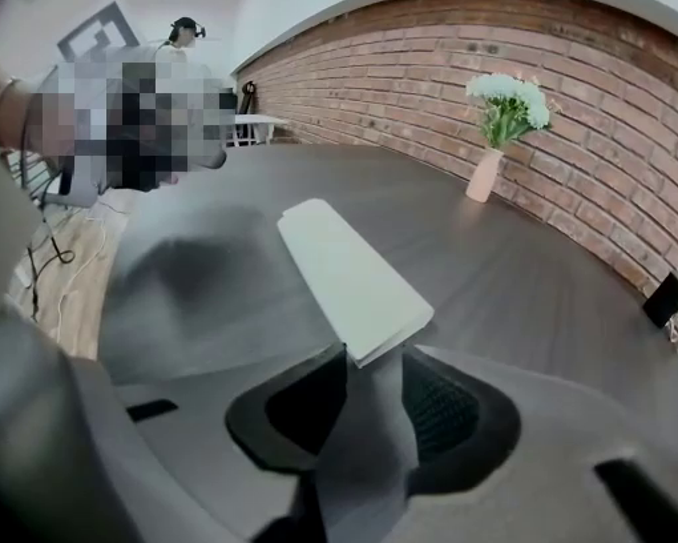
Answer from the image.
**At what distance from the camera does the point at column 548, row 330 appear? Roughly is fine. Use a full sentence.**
Along the camera's viewing axis, the point at column 548, row 330 is 137 millimetres out.

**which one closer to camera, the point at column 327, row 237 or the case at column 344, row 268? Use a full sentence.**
Checking the point at column 327, row 237 against the case at column 344, row 268, the one with less depth is the case at column 344, row 268.

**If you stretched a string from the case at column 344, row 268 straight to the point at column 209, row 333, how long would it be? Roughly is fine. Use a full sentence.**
The Euclidean distance from the case at column 344, row 268 to the point at column 209, row 333 measures 105 millimetres.

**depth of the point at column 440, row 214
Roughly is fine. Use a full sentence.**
From where the picture was taken, the point at column 440, row 214 is about 299 millimetres away.

